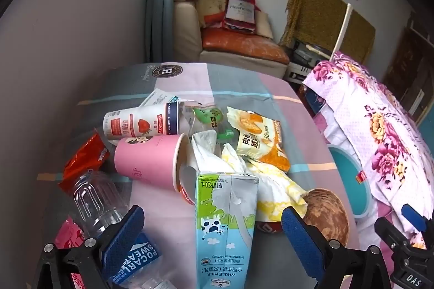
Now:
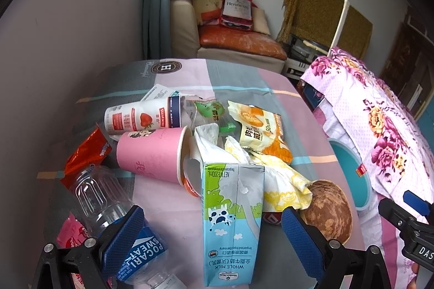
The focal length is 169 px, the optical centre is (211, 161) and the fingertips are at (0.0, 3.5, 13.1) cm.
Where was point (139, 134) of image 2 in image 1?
[136, 140]
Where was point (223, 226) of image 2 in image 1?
[215, 235]
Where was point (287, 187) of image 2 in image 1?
[283, 197]
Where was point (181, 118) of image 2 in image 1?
[179, 124]
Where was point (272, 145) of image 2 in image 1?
[269, 153]
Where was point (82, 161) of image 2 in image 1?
[80, 165]
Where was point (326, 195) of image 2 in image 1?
[323, 203]
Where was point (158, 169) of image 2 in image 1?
[155, 176]
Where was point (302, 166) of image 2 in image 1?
[299, 174]
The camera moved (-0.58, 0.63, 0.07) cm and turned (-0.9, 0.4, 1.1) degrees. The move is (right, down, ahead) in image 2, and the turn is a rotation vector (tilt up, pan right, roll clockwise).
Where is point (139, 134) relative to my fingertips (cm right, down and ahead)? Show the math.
Same point in image 1: (136, 140)
Lens distortion: small
Without the rotation = (136, 140) rotated by (0.9, -0.4, -1.1) degrees = (134, 139)
Disparity in x = 134 - 139 = -5 px, too small to triangulate
Depth by eye ≈ 18.8 cm
Right of the camera ≈ -8.6 cm
Down from the camera ≈ -3.3 cm
From the fingertips = (right, down, depth) - fingertips = (-8.6, -3.3, 18.8) - (0.0, 3.5, 13.1) = (-8.6, -6.8, 5.7) cm
Between the fingers? no
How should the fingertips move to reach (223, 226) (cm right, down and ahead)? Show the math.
Same point in image 1: (215, 235)
Lens distortion: small
Without the rotation = (215, 235) rotated by (0.9, -0.4, -1.1) degrees = (215, 232)
Disparity in x = 215 - 223 = -8 px, too small to triangulate
Depth by eye ≈ 13.0 cm
Right of the camera ≈ 1.0 cm
Down from the camera ≈ 5.2 cm
From the fingertips = (right, down, depth) - fingertips = (1.0, 5.2, 13.0) - (0.0, 3.5, 13.1) = (1.0, 1.7, -0.1) cm
Between the fingers? maybe
